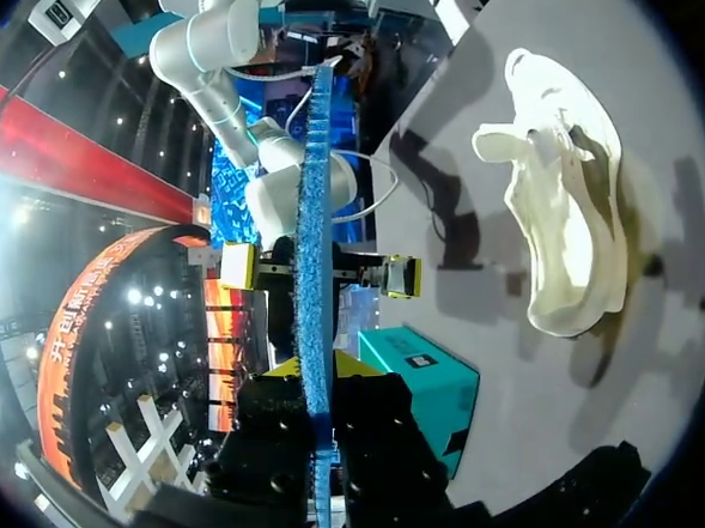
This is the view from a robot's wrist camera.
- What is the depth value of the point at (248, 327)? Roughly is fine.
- ~580 cm
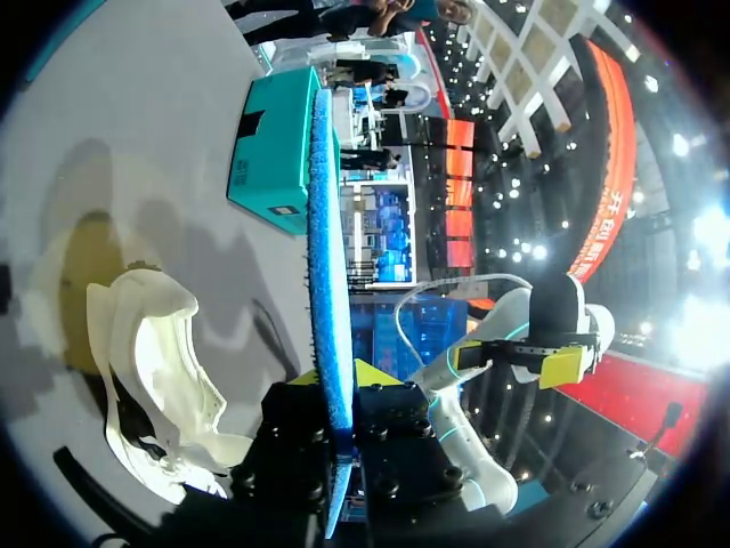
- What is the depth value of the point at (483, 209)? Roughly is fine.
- ~595 cm
